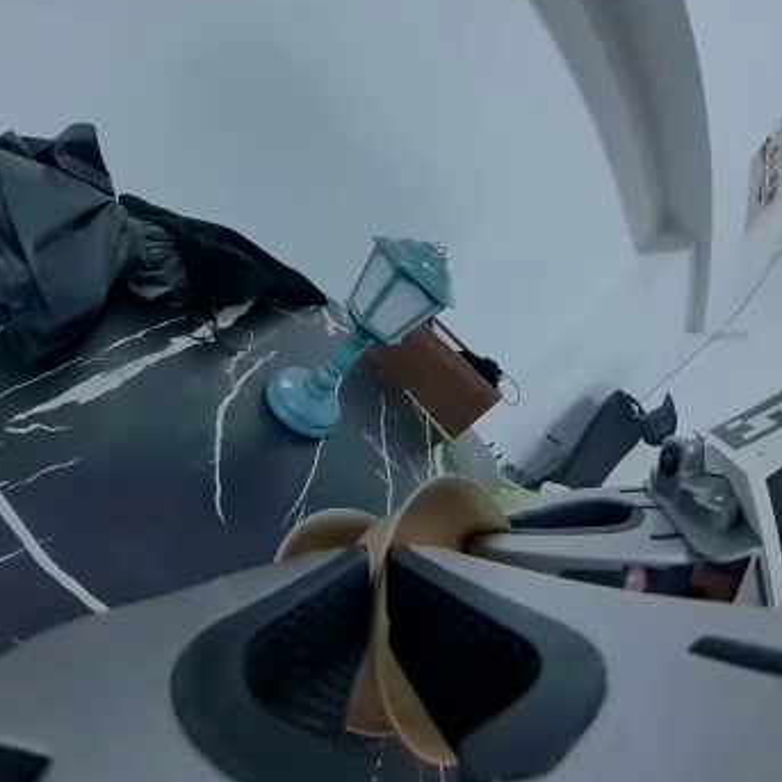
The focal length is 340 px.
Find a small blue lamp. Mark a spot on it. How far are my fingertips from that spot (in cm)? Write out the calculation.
Where the fingertips would meet: pixel (393, 538), depth ≈ 11.0 cm
Small blue lamp: pixel (402, 288), depth ≈ 23.2 cm
Ahead = object depth - fingertip depth = 23.2 - 11.0 = 12.2 cm
Right of the fingertips ≈ 1.5 cm
Down from the fingertips ≈ -11.8 cm
Straight-line distance = sqrt(ahead^2 + right^2 + down^2) = sqrt(12.2^2 + 1.5^2 + (-11.8)^2) = 17.0 cm
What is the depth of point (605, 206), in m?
0.69
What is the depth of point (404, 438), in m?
0.41
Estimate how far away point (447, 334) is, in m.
0.60
